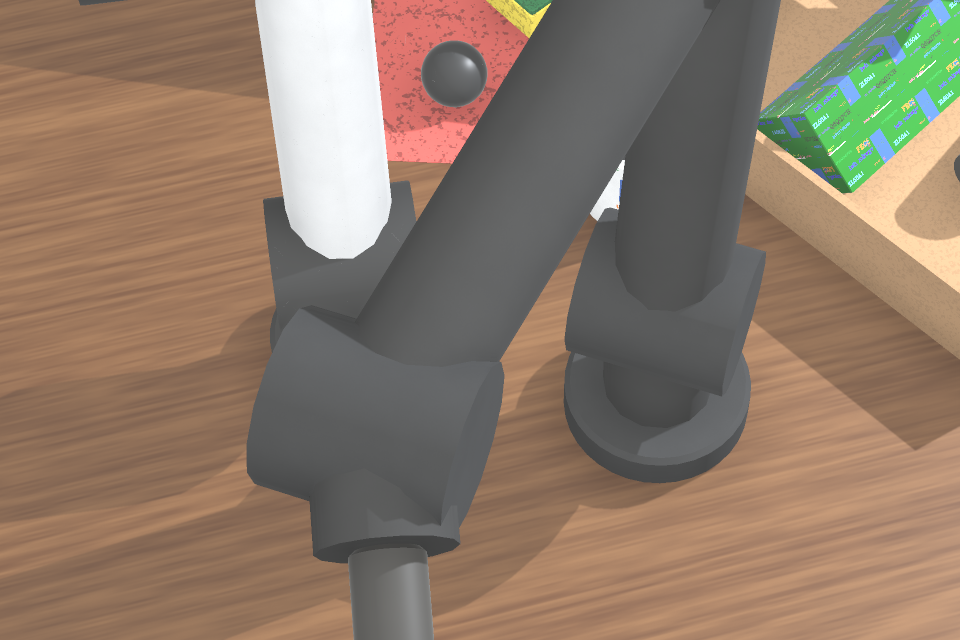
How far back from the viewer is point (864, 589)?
1.614 metres

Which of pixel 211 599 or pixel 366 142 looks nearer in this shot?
pixel 366 142

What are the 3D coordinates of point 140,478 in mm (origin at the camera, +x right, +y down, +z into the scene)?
(-245, 114, 1668)

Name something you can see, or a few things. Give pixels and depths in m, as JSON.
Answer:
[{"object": "ball", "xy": [454, 73], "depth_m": 1.795}]

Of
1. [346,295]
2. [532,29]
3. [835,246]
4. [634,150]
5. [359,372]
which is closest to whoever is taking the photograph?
[359,372]

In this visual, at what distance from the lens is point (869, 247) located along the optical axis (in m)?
1.703

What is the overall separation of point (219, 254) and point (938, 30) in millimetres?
574

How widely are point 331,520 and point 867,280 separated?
65.1cm

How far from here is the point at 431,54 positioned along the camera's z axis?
5.930 feet

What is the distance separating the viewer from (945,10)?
1.760m

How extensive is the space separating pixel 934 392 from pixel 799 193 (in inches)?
7.03

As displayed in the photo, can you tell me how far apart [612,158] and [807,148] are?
0.513 m

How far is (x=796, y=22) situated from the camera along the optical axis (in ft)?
6.143

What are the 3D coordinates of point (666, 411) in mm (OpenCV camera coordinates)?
(131, 64, 1623)

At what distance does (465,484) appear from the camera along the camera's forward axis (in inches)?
49.37

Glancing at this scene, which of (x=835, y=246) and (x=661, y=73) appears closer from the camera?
(x=661, y=73)

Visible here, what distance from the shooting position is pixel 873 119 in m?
1.730

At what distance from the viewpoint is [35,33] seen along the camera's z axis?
1883 mm
